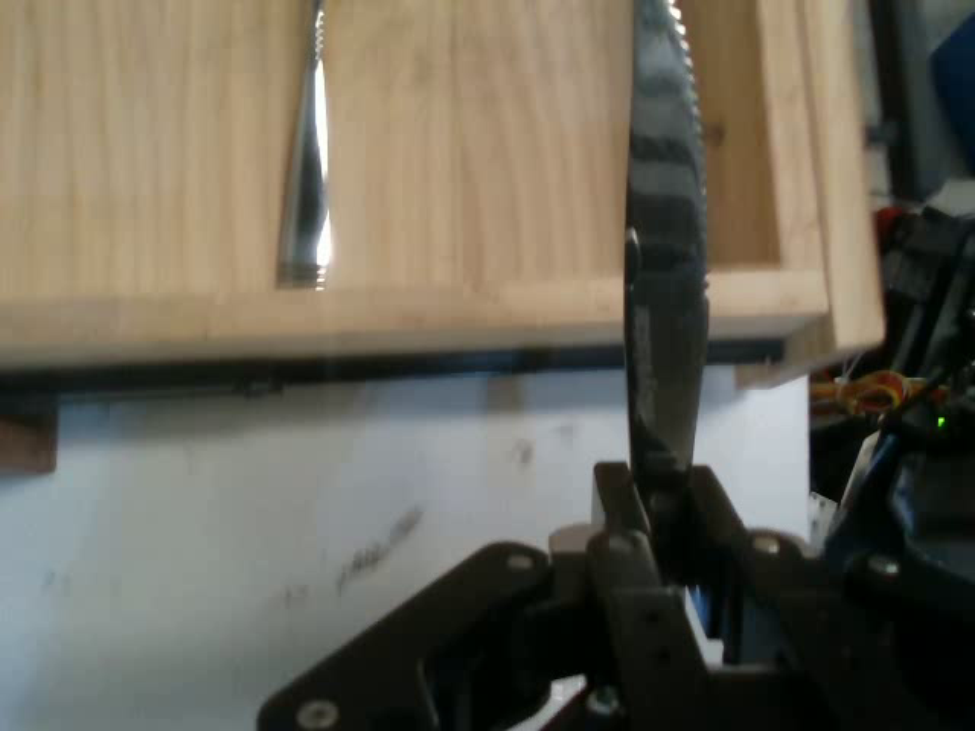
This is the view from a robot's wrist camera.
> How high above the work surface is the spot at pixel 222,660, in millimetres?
0
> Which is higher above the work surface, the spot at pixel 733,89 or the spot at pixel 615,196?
spot at pixel 733,89
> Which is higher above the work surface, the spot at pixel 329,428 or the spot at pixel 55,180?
spot at pixel 55,180
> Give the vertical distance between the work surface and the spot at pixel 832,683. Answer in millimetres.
301
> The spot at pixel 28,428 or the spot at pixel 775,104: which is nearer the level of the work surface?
spot at pixel 28,428
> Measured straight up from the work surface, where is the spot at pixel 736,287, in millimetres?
111
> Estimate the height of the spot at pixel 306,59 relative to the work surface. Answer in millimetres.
35
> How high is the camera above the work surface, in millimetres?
403
